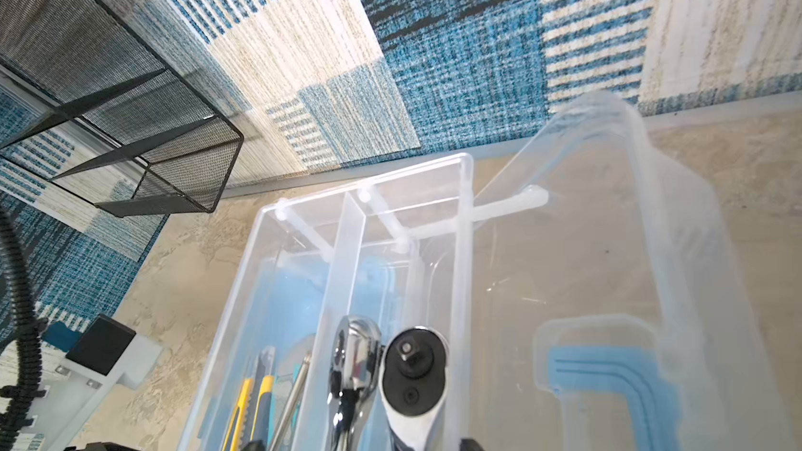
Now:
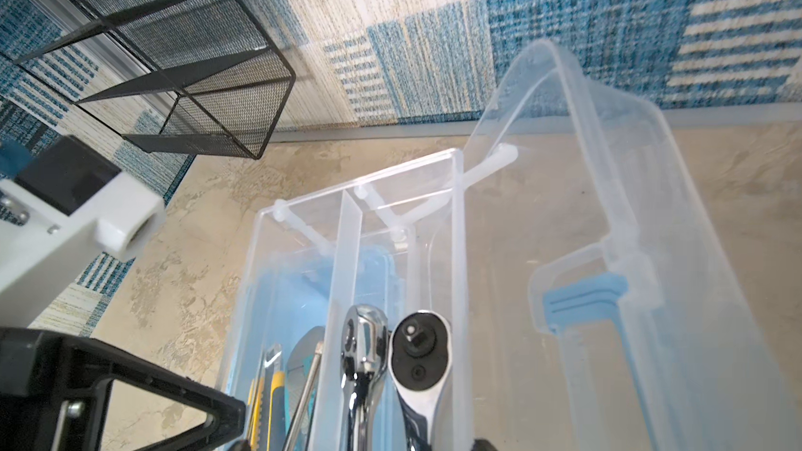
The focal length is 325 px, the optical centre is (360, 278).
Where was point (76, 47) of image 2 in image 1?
[53, 132]
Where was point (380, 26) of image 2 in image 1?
[307, 89]
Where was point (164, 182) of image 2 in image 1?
[140, 243]
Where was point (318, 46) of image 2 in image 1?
[261, 110]
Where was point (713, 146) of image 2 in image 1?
[586, 159]
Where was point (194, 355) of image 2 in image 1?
[159, 404]
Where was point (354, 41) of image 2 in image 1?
[289, 103]
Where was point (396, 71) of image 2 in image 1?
[330, 124]
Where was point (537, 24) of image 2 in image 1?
[431, 75]
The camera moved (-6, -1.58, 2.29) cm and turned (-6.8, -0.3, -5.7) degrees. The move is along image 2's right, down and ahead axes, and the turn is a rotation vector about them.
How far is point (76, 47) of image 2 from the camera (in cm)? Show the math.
In image 1: (53, 132)
Lens distortion: small, but non-square pixels can throw off triangulation
Depth by eye ≈ 55.6 cm
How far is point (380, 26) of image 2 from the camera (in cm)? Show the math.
In image 1: (307, 89)
Lens distortion: small, but non-square pixels can throw off triangulation
Depth by eye ≈ 34.6 cm
